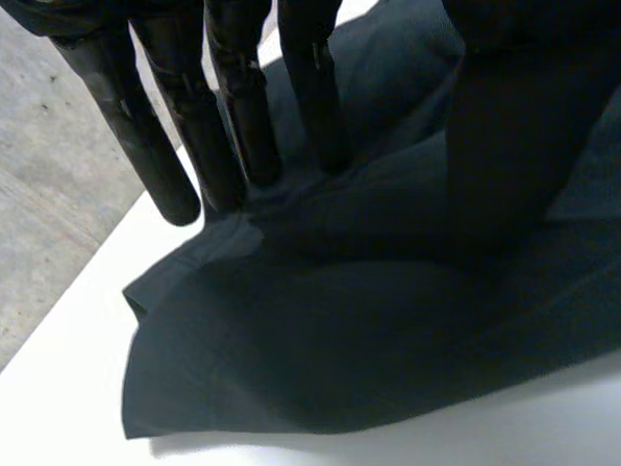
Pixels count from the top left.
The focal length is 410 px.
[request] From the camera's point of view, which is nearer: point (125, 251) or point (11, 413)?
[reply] Between point (125, 251) and point (11, 413), the one that comes first in depth is point (11, 413).
